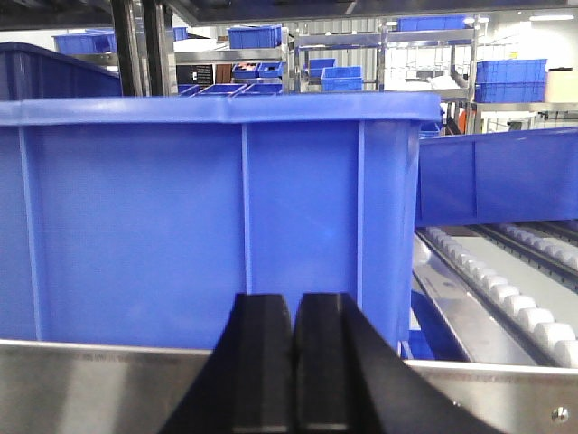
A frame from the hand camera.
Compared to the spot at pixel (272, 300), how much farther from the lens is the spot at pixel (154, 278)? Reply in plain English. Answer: The difference in camera distance, the spot at pixel (154, 278) minus the spot at pixel (272, 300), is 0.173m.
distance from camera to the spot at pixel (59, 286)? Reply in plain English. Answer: The distance from the camera to the spot at pixel (59, 286) comes out to 0.288m.
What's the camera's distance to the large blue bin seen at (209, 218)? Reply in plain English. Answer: Seen from the camera, the large blue bin seen at (209, 218) lies at a depth of 0.270m.
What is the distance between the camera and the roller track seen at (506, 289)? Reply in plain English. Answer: From the viewpoint of this photo, the roller track seen at (506, 289) is 0.471m away.
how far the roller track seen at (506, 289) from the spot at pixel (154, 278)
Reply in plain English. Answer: The estimated distance from the spot at pixel (154, 278) to the roller track seen at (506, 289) is 0.369m.
